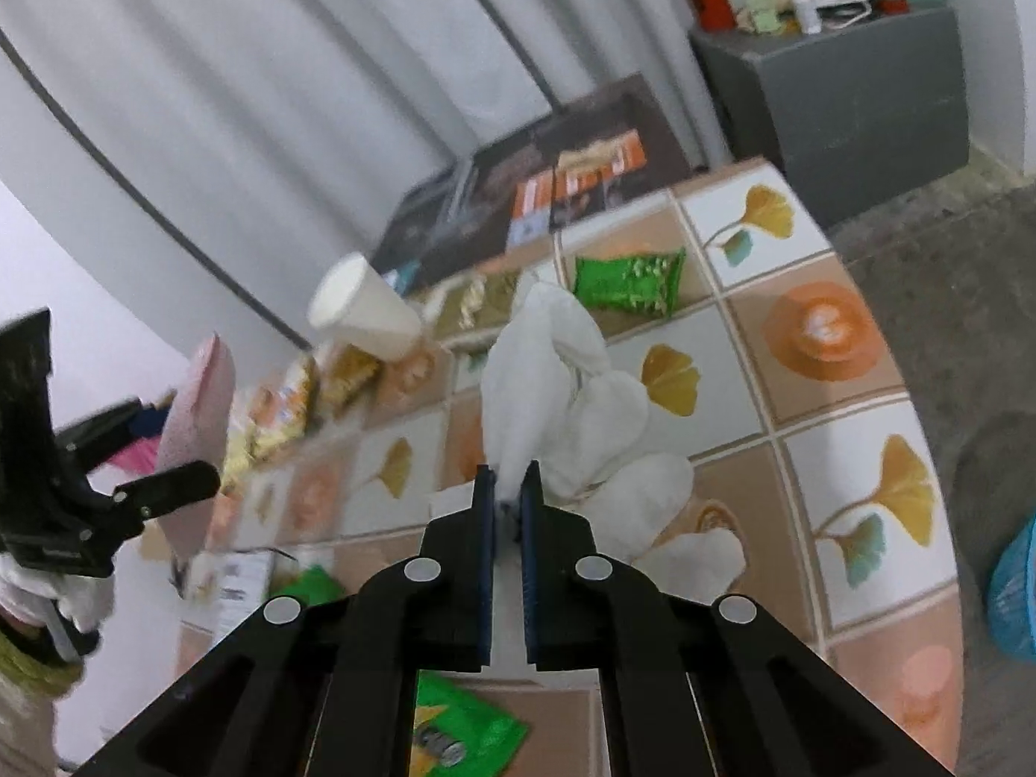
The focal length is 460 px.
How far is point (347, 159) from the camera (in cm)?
91.1
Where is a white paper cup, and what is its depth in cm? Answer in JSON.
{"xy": [353, 306], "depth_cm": 33.8}
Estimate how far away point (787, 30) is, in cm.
51.0
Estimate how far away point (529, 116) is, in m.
0.785
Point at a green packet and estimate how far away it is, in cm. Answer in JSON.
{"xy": [643, 282], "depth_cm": 26.2}
